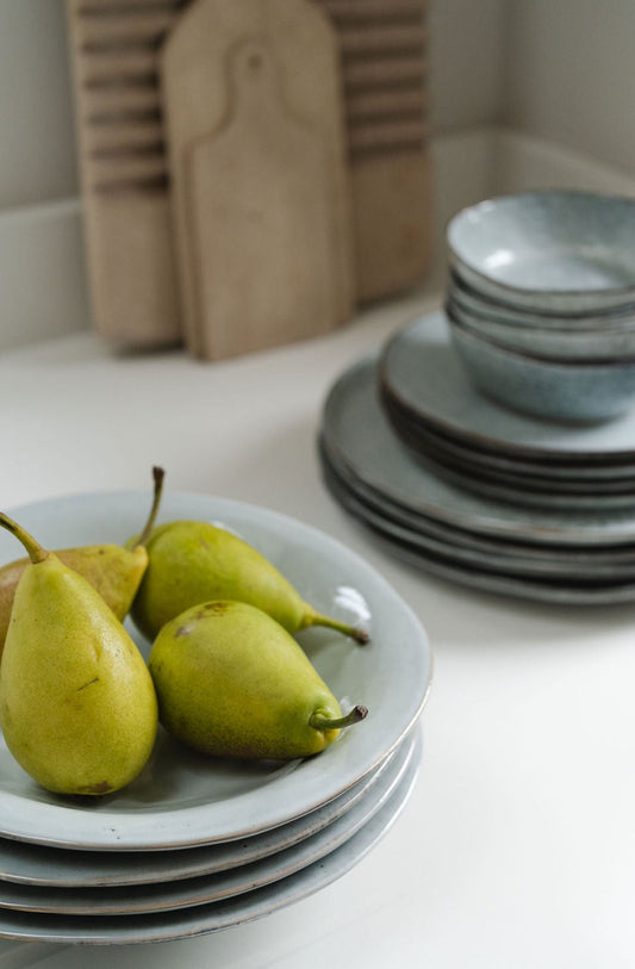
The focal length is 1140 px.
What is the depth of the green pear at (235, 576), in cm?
50.0
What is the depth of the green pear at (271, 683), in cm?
44.2
